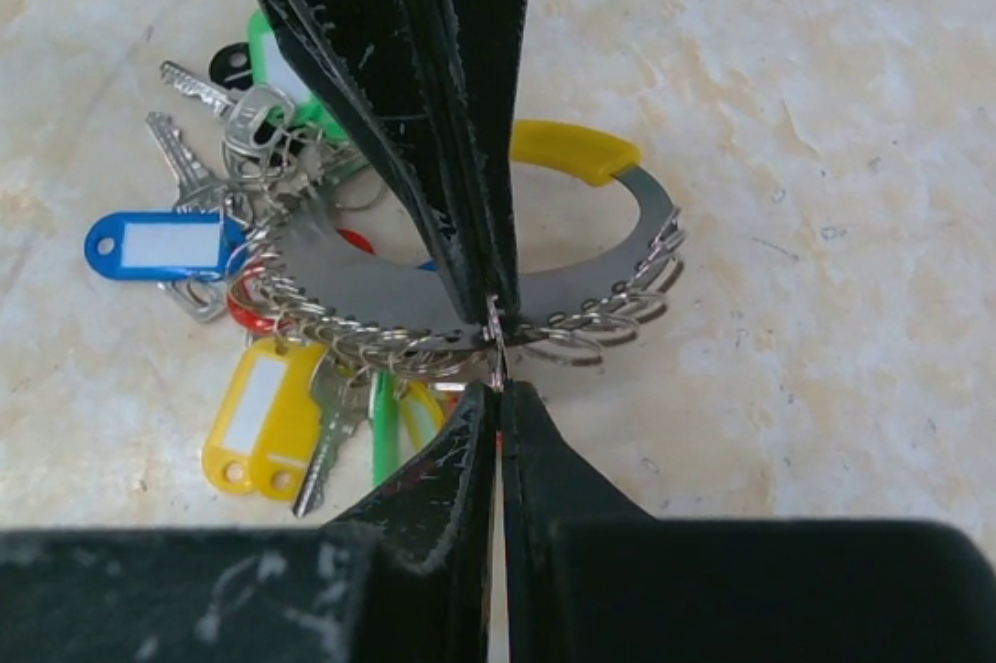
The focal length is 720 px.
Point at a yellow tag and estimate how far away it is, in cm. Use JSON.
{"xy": [270, 405], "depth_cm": 21.7}
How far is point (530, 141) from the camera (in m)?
0.197
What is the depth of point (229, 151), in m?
0.233
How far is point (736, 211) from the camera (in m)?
0.269
